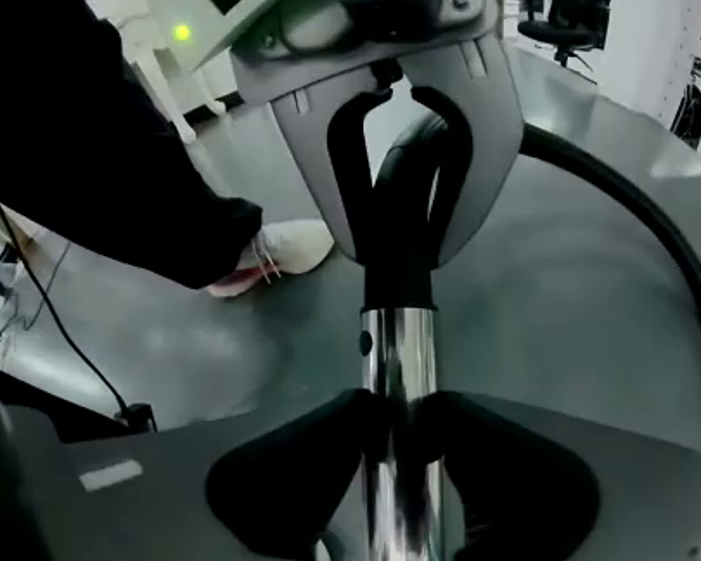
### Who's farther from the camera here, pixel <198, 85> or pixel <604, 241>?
Pixel <198, 85>, it's more distant.

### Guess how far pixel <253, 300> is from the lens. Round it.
Estimated at 0.47 meters.

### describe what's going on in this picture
a shiny metal tube attached to a black hose runs up the middle of the view, with gripper jaws around it at the top and bottom. a person in dark trousers and a pale shoe is standing on the left on a smooth grey-green floor. there's a dark chair at the top right and a small glowing green light at the top left.

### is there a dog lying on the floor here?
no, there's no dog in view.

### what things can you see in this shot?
there's a shiny metal tube with a black hose, two sets of gripper jaws, someone's leg in dark trousers with a pale laced shoe, some cables and a dark chair in the background.

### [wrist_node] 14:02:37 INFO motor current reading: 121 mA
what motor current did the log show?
the log showed a motor current of 121 mA.

